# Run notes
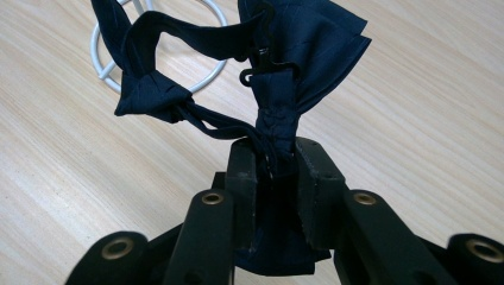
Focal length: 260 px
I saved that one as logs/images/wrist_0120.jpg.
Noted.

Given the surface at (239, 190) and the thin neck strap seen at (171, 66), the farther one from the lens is the thin neck strap seen at (171, 66).
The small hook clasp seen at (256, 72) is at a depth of 89 mm.
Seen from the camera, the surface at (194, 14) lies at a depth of 274 mm.
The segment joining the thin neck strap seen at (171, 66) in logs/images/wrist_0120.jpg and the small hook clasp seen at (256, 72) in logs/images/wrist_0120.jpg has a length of 191 mm.
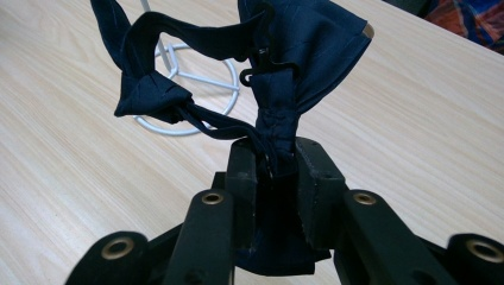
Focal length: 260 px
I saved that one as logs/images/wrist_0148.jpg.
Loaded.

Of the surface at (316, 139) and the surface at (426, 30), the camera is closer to the surface at (316, 139).
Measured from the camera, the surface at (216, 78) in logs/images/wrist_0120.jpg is 251 mm away.
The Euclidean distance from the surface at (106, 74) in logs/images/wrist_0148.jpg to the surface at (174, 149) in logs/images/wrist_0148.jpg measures 144 mm.
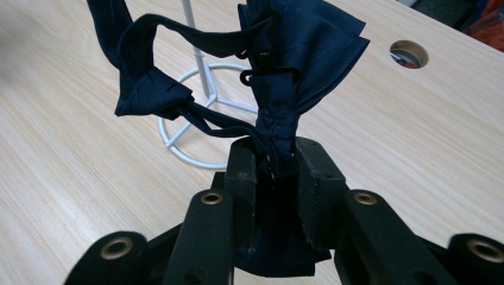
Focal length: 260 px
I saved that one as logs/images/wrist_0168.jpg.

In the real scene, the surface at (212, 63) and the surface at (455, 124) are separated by 296 mm, point to point.
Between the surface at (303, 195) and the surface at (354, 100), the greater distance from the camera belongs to the surface at (354, 100).
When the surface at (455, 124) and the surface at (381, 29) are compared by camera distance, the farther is the surface at (381, 29).
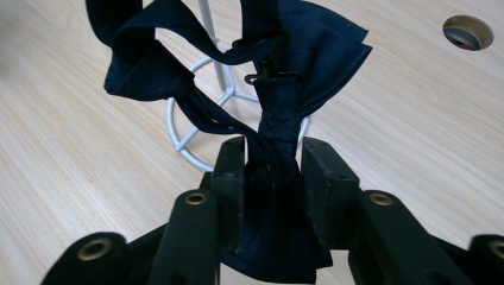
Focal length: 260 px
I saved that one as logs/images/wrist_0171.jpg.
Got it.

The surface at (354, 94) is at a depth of 253 mm.
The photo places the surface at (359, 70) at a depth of 262 mm.
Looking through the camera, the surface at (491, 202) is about 210 mm away.
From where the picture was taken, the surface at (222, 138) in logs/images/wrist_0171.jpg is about 241 mm away.
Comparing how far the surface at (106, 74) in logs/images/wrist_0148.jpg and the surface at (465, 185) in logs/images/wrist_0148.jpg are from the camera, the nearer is the surface at (465, 185) in logs/images/wrist_0148.jpg.
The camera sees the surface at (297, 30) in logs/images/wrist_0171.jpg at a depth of 91 mm.
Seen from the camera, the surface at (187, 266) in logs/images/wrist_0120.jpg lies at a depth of 48 mm.
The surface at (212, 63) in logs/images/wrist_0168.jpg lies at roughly 324 mm from the camera.
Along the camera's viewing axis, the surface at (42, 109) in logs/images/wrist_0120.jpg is 232 mm out.
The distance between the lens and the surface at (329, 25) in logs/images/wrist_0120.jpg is 89 mm.
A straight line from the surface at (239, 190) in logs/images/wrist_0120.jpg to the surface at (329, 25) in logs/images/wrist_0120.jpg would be 64 mm long.
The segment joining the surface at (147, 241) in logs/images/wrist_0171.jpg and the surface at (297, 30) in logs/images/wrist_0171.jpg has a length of 82 mm.
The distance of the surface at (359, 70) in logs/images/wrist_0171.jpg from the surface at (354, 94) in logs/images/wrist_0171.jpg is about 29 mm.
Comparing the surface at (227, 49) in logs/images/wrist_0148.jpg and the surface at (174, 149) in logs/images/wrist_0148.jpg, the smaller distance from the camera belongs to the surface at (227, 49) in logs/images/wrist_0148.jpg.
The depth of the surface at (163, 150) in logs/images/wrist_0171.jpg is 239 mm.
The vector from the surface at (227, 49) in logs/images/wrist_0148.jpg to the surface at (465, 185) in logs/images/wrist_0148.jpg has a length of 313 mm.
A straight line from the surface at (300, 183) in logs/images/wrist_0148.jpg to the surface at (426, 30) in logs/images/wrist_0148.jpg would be 412 mm long.
